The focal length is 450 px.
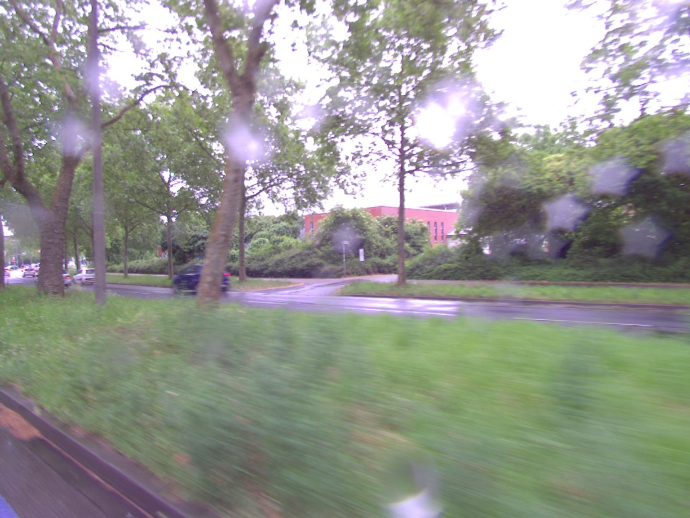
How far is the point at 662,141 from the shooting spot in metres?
17.4

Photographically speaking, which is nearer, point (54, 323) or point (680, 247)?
point (54, 323)

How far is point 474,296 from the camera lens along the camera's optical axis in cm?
1731

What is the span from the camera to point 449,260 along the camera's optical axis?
27.5 m

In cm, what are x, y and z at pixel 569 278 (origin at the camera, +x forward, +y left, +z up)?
(2140, -1055, -87)

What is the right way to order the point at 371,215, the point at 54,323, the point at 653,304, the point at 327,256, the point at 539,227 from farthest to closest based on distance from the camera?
the point at 371,215
the point at 327,256
the point at 539,227
the point at 653,304
the point at 54,323

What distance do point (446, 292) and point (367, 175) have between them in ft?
29.4

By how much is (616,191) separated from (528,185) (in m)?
4.01

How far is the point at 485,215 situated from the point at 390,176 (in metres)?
5.65

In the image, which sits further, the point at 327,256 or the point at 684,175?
the point at 327,256

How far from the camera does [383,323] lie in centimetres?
728

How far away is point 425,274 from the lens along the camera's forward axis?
2686cm

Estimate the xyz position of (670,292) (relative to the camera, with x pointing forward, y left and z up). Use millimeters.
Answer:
(14588, -10323, -1015)

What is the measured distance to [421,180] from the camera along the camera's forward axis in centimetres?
2576

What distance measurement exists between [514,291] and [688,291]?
518 centimetres

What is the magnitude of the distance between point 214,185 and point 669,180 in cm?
2816

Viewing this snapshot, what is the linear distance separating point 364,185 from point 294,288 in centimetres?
722

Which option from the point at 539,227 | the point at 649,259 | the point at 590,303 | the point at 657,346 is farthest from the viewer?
the point at 539,227

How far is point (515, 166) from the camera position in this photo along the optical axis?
19.6 metres

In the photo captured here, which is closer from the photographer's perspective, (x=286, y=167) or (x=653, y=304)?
(x=653, y=304)

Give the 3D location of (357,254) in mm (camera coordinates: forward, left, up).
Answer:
(35158, -953, 345)

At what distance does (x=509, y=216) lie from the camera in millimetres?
26254

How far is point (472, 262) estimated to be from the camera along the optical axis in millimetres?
26366
